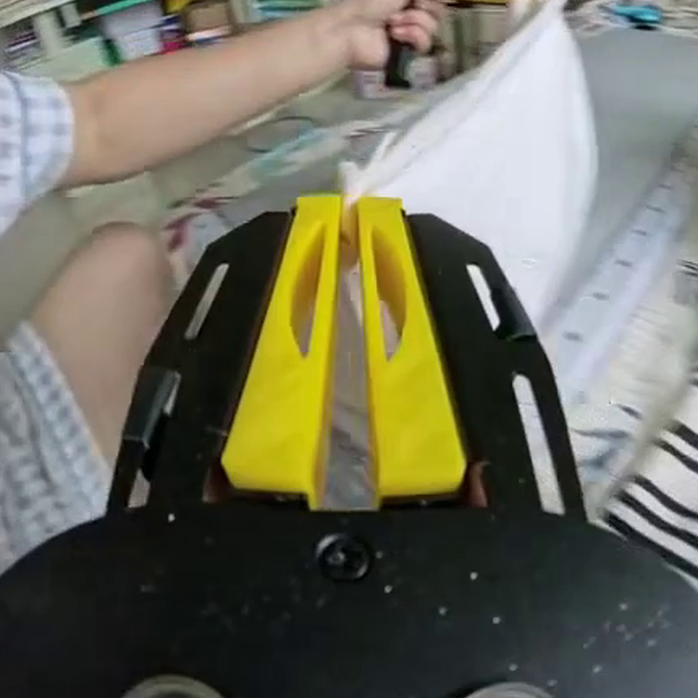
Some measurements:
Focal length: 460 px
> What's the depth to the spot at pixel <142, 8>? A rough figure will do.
184 cm
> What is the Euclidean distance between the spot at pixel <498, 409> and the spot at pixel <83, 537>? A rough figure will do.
6 cm
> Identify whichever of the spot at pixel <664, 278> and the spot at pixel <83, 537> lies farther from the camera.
the spot at pixel <664, 278>
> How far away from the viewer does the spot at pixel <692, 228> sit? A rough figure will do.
49 cm
